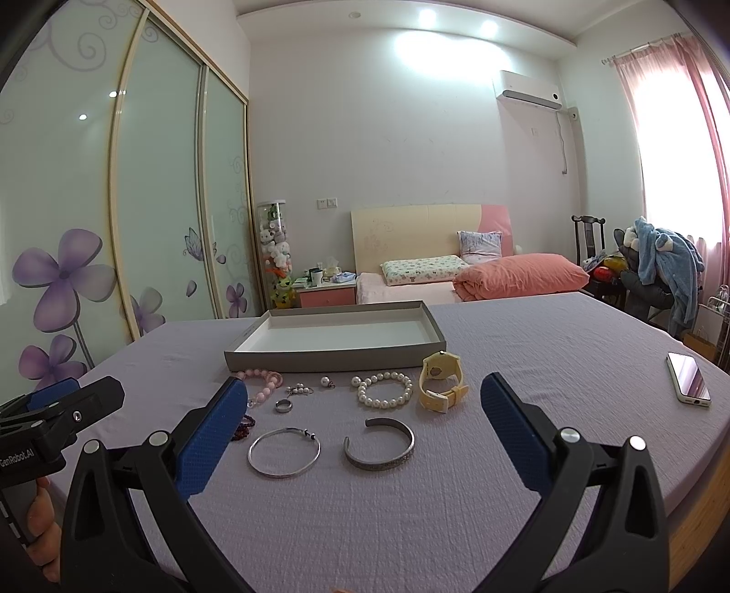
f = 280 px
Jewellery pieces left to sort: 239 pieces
Now determine: point (219, 101) or point (557, 279), which is farther from the camera?
point (219, 101)
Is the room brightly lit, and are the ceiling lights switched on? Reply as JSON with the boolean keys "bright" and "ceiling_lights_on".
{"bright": true, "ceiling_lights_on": true}
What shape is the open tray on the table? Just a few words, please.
Rectangular, with low sides
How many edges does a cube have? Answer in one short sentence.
A cube has 12 edges.
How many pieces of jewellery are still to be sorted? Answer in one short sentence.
There are 239 pieces left to sort.
So how far away from us is the grey tray @ (336, 361) in this picture (feet)?
1.2 feet
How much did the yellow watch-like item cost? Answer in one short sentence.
I can't tell its price from a photo.
